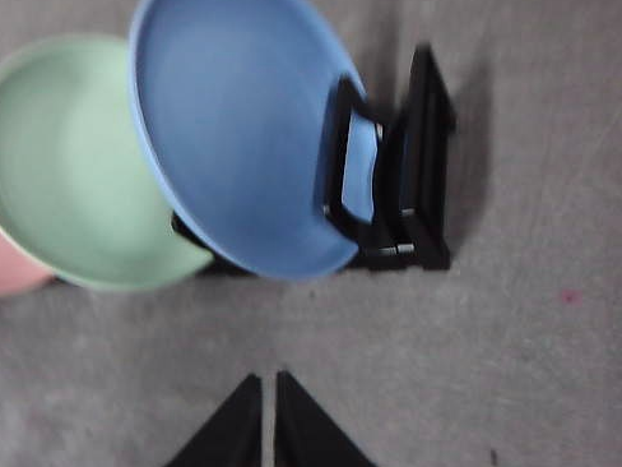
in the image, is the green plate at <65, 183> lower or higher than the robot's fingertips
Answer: higher
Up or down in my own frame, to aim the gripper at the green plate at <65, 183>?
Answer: down
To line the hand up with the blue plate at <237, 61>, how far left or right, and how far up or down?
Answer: 0.018 m to the left, 0.055 m up
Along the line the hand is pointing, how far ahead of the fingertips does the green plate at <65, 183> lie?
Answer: approx. 0.308 m
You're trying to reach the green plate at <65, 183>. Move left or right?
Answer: left
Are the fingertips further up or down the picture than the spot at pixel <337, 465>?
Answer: up
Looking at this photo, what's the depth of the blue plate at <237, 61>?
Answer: approx. 0.355 m
